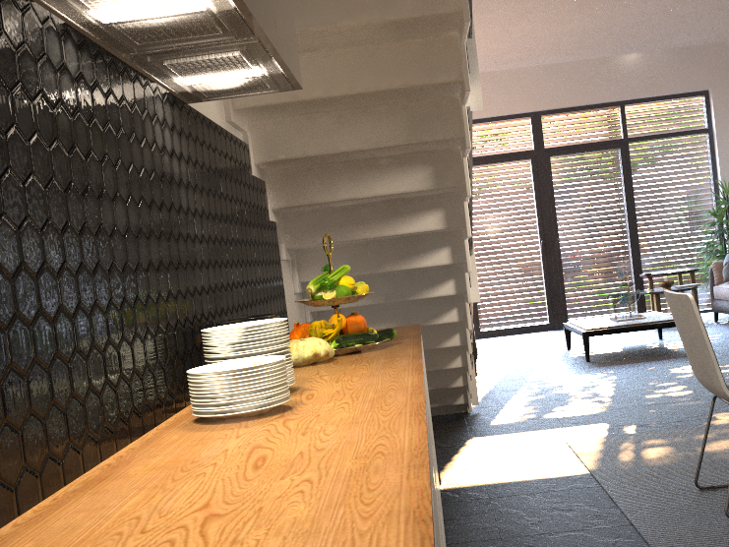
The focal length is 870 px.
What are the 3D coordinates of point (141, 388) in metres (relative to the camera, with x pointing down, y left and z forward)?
(0.24, 0.47, 1.85)

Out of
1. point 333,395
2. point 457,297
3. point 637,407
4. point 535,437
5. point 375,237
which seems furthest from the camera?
point 637,407

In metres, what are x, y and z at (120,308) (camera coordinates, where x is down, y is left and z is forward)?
(0.07, 0.50, 1.79)

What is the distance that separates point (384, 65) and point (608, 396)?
3944 millimetres

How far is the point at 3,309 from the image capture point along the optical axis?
50.9 inches

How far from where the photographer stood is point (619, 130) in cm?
1154

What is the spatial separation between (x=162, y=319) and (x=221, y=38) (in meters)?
0.66

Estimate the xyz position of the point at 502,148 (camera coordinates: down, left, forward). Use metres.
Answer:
(-1.67, -1.84, 11.64)

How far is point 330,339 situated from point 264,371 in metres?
1.06

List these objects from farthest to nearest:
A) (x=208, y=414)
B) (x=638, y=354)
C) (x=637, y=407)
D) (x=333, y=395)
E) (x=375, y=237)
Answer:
(x=638, y=354) > (x=637, y=407) > (x=375, y=237) > (x=333, y=395) > (x=208, y=414)

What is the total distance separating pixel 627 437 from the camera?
499 centimetres

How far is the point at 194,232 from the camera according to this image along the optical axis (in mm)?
2467

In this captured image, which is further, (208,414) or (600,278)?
(600,278)

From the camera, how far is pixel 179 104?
2480 millimetres

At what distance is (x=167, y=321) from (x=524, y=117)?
32.9 ft

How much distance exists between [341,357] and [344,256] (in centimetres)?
156

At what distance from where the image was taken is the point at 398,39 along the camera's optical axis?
10.5 ft

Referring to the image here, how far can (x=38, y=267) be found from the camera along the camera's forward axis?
1432mm

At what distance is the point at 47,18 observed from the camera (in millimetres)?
1605

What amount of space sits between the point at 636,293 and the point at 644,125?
365 centimetres

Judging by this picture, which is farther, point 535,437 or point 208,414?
point 535,437

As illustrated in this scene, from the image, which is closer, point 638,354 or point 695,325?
point 695,325

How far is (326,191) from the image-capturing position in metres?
3.83
